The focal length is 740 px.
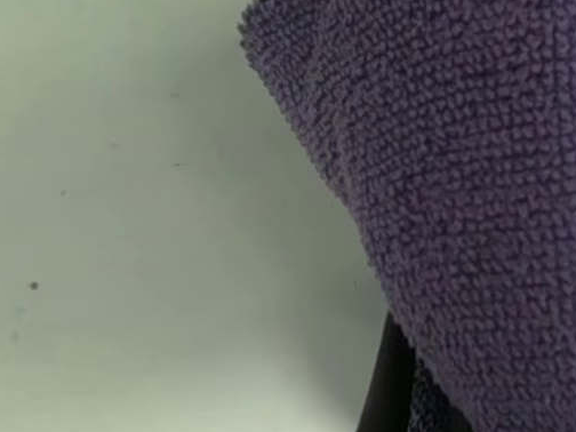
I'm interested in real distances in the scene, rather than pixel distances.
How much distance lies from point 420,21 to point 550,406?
0.040 metres

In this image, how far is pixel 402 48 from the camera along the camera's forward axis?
0.241ft

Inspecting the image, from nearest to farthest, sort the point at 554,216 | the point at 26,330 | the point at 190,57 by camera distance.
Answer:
the point at 554,216 < the point at 190,57 < the point at 26,330

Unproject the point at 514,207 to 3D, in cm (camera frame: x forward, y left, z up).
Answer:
(6.7, -2.1, 0.1)

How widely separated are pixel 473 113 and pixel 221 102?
88mm

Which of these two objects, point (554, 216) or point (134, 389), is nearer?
point (554, 216)

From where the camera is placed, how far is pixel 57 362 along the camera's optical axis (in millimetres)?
172

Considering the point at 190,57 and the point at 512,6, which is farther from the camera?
the point at 190,57

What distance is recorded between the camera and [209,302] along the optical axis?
163 mm

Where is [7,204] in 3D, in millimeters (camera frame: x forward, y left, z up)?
(164, 55, 2)

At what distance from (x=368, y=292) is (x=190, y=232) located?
0.039 m

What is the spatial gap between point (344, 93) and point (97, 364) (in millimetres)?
112

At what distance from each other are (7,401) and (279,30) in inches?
4.74

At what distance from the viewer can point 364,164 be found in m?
0.078

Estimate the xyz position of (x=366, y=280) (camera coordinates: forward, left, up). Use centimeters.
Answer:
(15.6, -1.7, -1.4)

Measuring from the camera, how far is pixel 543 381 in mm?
68

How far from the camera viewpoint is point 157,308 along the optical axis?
16.5 centimetres

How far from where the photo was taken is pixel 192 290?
163 mm

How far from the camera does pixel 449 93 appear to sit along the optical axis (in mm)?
70

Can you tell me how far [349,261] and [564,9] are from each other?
9.6 centimetres

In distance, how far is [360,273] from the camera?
0.511 ft

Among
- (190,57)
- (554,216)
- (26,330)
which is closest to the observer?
(554,216)
